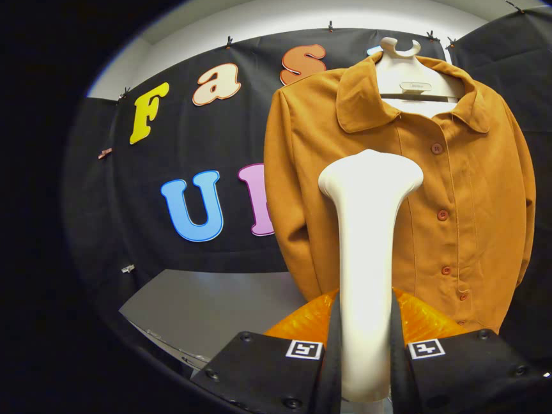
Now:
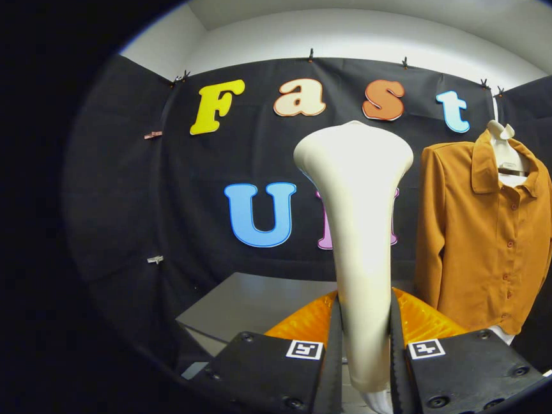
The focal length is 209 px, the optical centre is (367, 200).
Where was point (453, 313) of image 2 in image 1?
hidden
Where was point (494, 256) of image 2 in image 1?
[412, 237]
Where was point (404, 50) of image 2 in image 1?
[334, 17]
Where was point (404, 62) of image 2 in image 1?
[329, 26]
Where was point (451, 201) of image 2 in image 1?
[304, 153]
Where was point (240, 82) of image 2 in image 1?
[165, 85]
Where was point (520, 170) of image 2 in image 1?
[447, 96]
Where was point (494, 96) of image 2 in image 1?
[446, 48]
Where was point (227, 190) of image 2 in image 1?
[163, 189]
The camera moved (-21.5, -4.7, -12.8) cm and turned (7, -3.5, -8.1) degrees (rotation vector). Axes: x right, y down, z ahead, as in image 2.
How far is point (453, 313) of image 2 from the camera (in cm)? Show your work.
Match in image 1: hidden, so can't triangulate
Depth ~ 35.4 cm
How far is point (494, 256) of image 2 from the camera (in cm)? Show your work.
Match in image 1: (412, 237)
Lens distortion: too large to triangulate
Depth ~ 38.6 cm
